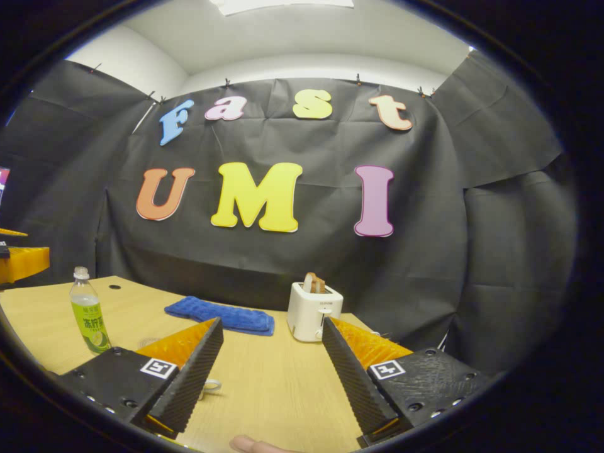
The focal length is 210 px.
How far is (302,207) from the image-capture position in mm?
758

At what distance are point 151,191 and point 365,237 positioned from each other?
97.7 centimetres

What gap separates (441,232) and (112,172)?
164.2 centimetres

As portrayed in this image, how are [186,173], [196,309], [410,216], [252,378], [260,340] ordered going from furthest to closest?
[186,173] > [410,216] > [196,309] > [260,340] > [252,378]

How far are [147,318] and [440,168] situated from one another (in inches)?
48.35

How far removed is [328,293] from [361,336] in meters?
0.474

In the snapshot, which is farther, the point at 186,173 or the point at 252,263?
the point at 186,173

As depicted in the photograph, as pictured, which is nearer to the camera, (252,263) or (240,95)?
(252,263)

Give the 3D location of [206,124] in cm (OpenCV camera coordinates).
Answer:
(-48.2, -61.5, 85.8)

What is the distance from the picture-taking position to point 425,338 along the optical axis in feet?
1.867

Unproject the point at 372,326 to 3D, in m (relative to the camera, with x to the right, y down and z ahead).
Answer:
(0.293, 0.438, 0.681)

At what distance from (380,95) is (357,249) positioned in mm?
925

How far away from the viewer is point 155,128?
2.848ft

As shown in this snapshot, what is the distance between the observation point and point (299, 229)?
746mm

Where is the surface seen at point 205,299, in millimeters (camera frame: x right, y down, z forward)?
(-390, 346, 721)

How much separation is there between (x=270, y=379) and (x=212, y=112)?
50.56 inches

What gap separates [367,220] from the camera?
708 millimetres

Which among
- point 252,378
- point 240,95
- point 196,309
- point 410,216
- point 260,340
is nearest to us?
point 252,378

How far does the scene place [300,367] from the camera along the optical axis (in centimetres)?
35.1

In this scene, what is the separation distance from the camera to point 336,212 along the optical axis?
737 mm

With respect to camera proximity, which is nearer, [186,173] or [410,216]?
[410,216]

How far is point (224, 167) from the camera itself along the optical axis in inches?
31.22

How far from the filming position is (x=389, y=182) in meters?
0.722
